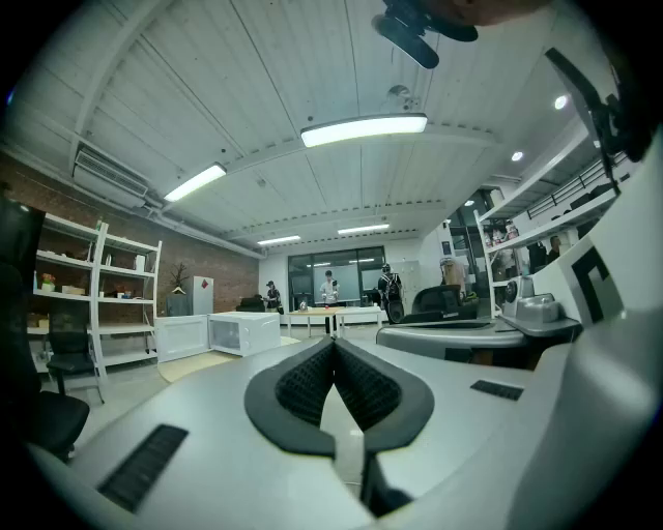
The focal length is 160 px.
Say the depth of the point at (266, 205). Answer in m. About 2.92 m from the camera.
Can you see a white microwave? Yes.
